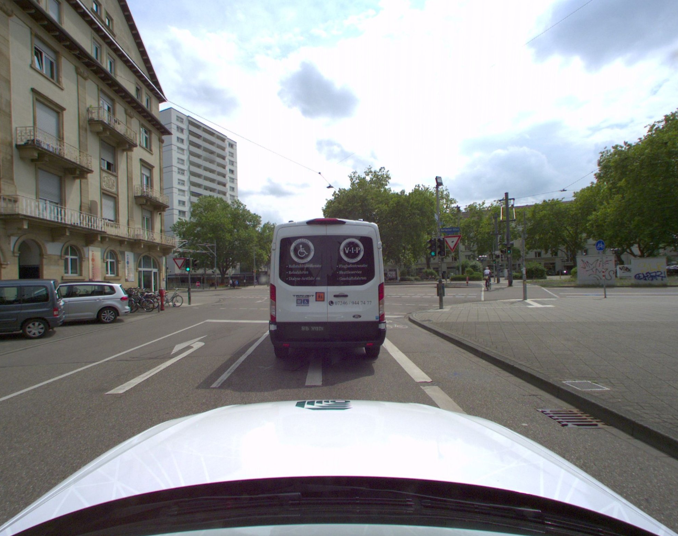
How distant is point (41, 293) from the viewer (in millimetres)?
9666

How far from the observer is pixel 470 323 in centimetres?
954

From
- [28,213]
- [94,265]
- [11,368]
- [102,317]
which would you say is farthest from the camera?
[94,265]

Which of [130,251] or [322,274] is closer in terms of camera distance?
[322,274]

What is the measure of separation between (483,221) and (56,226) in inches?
3133

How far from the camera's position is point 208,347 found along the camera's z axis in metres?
7.30

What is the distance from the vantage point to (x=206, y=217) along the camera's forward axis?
2923 inches

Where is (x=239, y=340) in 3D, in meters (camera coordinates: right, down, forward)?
(-2.53, 1.80, 8.19)

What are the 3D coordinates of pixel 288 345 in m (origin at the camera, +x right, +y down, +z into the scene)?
(-0.80, 1.17, 5.06)

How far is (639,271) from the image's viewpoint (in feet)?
77.4

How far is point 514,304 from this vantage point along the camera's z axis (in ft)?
51.2

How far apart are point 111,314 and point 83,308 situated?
0.98 m

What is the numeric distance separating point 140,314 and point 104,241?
894cm

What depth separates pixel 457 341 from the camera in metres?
7.51

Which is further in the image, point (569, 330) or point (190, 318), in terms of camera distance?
point (190, 318)

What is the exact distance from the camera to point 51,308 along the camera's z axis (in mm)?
9693

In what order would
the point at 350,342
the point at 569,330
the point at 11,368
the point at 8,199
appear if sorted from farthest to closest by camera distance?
the point at 8,199, the point at 569,330, the point at 11,368, the point at 350,342

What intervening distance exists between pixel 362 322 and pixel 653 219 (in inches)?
2195

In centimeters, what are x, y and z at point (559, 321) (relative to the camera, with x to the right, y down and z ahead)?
(572, 139, 909)

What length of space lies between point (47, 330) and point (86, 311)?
2.63 m

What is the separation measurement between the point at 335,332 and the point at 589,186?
82.6 meters

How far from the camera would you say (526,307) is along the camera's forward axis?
13.5m

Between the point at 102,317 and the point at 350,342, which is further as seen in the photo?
the point at 102,317
